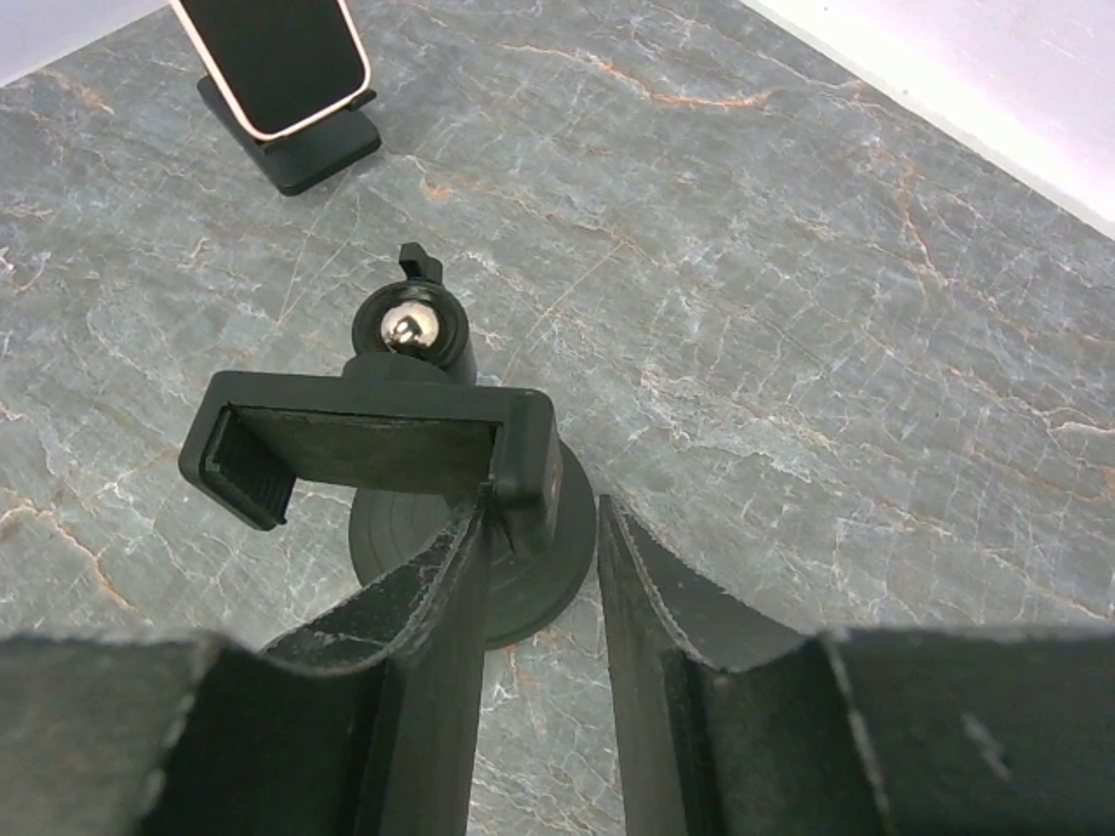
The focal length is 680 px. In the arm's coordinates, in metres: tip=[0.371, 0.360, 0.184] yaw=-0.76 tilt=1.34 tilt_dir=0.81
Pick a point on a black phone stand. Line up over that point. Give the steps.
Black phone stand: at (297, 161)
Spot straight below the gripper: (545, 514)
Gap right in the picture ~ -0.146 m
Gap up in the picture ~ 0.267 m
Picture right, in the arm's axes = (cos(yaw), sin(yaw)) = (cos(-0.76), sin(-0.76)) = (0.725, -0.689)
Picture up, in the arm's axes = (-sin(yaw), cos(yaw)) = (0.689, 0.725)
Move = gap right * picture right + gap up * picture up = -0.146 * (0.725, -0.689) + 0.267 * (0.689, 0.725) = (0.078, 0.294) m
Target = tip + move = (0.371, 0.360) + (0.078, 0.294) = (0.449, 0.654) m
Length of the move = sqrt(0.078**2 + 0.294**2) = 0.304 m
Lined up before the move (within 0.02 m)? 0.304 >= 0.02, so no
